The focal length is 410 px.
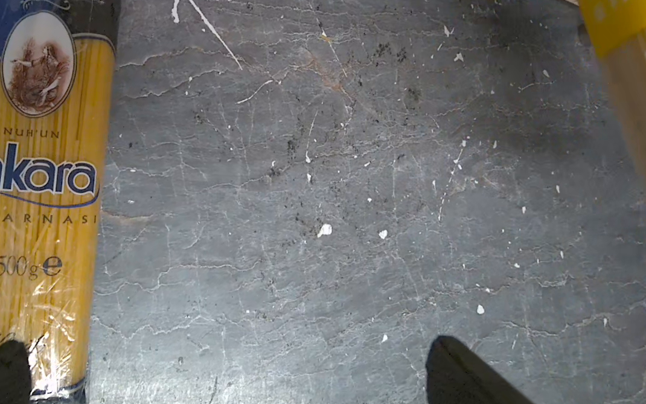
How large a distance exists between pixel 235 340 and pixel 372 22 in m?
0.25

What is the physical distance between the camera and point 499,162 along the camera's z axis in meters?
0.41

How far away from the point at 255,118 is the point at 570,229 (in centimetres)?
33.2

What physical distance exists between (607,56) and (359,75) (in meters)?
0.15

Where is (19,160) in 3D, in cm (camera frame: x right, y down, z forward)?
(-15.9, -1.8, 18.3)

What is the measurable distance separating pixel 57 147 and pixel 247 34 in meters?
0.15

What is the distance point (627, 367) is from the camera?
490mm

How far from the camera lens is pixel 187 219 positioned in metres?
0.26

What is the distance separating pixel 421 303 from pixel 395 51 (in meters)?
0.19

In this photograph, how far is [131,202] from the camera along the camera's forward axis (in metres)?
0.24

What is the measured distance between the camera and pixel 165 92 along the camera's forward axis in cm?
24.9

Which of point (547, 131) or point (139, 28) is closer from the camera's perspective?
point (139, 28)

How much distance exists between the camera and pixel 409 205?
1.163 feet

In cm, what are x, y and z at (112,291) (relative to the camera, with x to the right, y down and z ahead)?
(-12.9, 5.2, 23.6)

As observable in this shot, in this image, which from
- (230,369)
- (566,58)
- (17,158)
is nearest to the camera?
(17,158)

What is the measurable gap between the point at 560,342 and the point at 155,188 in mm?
385

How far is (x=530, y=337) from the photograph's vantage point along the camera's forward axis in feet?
1.39

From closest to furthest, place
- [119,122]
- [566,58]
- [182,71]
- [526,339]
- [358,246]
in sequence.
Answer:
[119,122]
[182,71]
[358,246]
[526,339]
[566,58]

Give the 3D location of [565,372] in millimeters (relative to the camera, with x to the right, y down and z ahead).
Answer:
(204, 135, 444)

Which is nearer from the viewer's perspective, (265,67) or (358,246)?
(265,67)

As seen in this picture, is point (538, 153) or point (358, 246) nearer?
point (358, 246)

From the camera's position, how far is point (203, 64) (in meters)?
0.26

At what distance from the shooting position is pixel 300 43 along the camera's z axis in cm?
30.2
